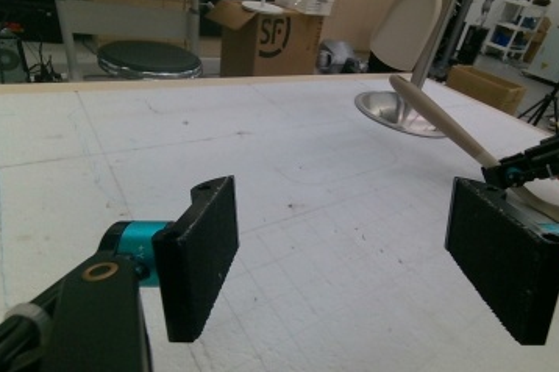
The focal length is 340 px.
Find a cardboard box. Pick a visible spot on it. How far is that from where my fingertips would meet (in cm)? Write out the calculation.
Where the fingertips would meet: pixel (339, 206), depth ≈ 11.4 cm
Cardboard box: pixel (270, 42), depth ≈ 175.5 cm
Ahead = object depth - fingertip depth = 175.5 - 11.4 = 164.1 cm
Right of the fingertips ≈ -21.6 cm
Down from the fingertips ≈ -74.0 cm
Distance = √(ahead² + right² + down²) = √(164.1² + (-21.6)² + (-74.0)²) = 181.3 cm
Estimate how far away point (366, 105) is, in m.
0.47
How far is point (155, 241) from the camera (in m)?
0.07
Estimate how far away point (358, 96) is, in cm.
50.0
